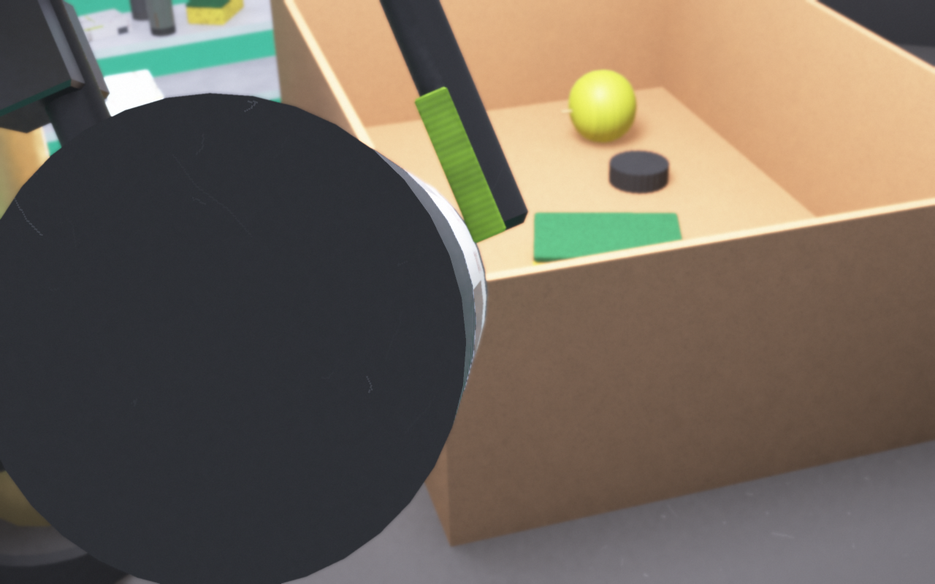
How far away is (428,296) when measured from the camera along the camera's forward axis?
0.14 meters

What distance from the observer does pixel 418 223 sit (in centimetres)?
14.5

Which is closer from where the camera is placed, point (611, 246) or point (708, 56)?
point (611, 246)

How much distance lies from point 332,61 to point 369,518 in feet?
3.42

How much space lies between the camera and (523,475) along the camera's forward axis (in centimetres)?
67.7

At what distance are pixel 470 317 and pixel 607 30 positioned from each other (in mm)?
1095

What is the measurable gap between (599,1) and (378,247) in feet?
3.61

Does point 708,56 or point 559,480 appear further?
point 708,56

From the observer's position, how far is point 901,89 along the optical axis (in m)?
0.87

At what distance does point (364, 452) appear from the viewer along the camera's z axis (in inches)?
5.74

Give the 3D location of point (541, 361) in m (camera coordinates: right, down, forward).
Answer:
(0.039, 0.037, 0.641)

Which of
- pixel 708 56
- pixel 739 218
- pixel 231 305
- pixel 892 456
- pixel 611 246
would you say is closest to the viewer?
pixel 231 305

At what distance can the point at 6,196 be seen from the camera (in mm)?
574

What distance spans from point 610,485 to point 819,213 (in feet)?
1.34

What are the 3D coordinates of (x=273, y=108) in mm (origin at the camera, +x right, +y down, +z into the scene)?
(-23, -22, 145)

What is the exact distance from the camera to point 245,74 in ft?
7.93

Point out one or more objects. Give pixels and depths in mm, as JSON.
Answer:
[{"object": "cap", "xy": [638, 171], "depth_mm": 1052}]

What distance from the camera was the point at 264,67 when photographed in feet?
8.03
